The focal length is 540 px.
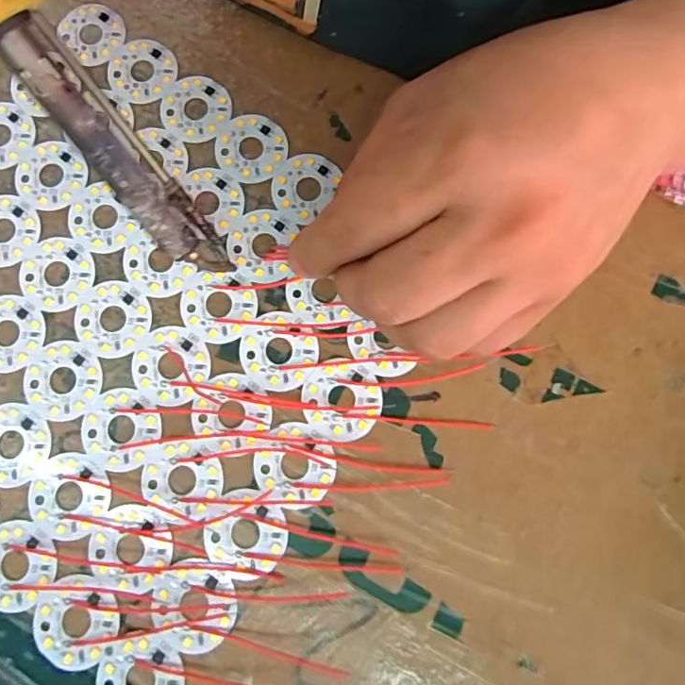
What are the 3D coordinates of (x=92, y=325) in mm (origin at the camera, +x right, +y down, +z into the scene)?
(-101, -7, 208)

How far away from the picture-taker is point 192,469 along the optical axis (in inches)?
8.30

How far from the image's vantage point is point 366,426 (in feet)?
0.721

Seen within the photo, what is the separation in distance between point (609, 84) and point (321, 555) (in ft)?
0.604

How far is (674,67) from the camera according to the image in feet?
0.535

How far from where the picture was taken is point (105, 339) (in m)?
0.208

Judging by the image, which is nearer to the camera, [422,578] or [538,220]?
[538,220]

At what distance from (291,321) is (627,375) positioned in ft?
0.439

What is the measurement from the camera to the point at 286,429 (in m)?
0.216

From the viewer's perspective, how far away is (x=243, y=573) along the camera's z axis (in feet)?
0.696

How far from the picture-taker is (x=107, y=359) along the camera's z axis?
20.9 centimetres

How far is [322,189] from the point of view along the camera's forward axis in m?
0.222

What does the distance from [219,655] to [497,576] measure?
0.346 feet

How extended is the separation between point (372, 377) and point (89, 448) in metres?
0.114

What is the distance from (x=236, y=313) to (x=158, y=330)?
0.105 feet

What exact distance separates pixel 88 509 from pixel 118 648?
4.9 centimetres

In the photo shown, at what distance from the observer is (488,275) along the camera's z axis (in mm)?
158

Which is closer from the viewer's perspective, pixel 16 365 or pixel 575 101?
pixel 575 101

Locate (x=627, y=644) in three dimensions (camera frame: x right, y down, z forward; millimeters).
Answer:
(98, 104, 227)

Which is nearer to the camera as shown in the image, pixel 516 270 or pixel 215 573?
pixel 516 270

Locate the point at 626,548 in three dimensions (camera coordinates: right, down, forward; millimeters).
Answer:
(101, 72, 229)
